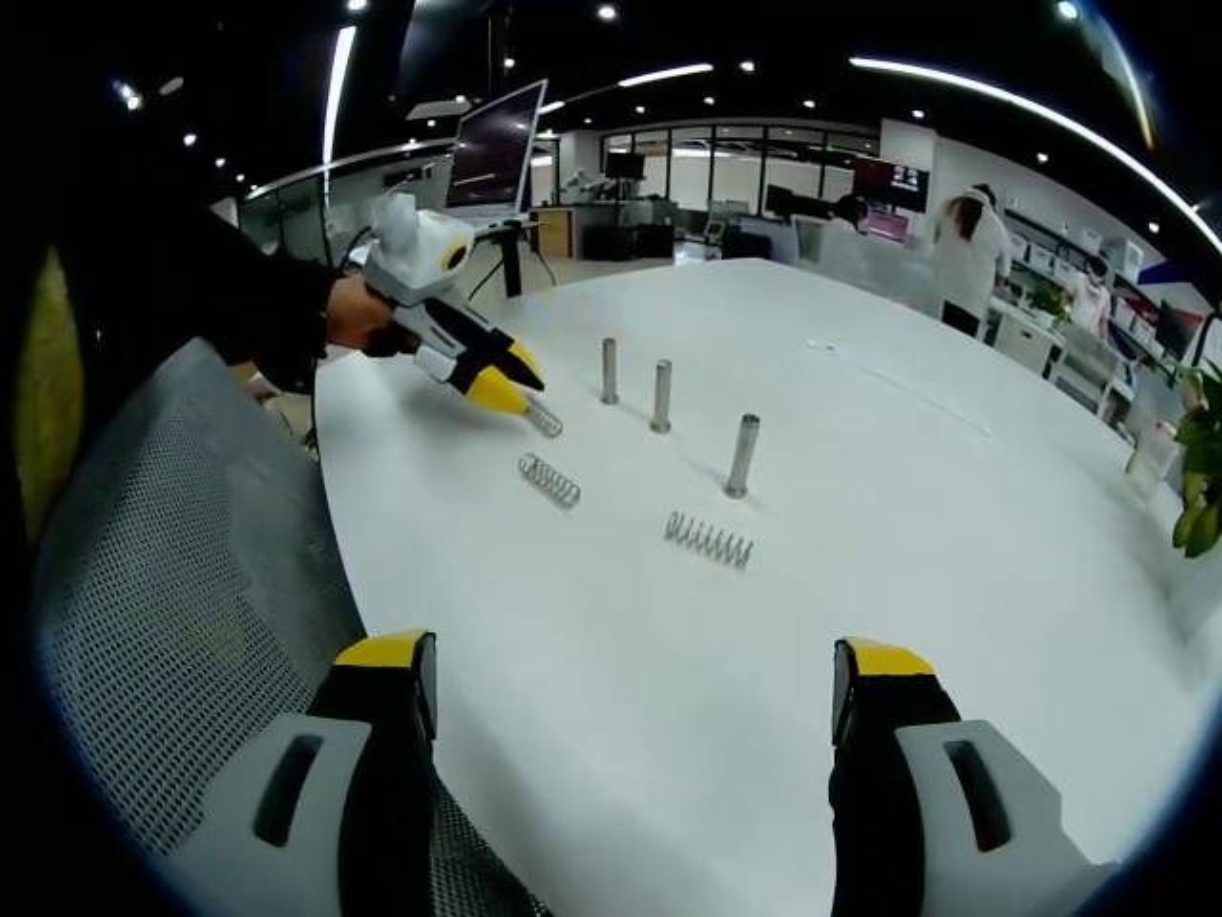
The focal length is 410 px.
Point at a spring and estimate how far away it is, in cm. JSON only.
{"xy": [722, 545], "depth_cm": 23.2}
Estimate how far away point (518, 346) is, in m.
0.337
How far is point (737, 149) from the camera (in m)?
4.253
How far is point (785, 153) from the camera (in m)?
4.063
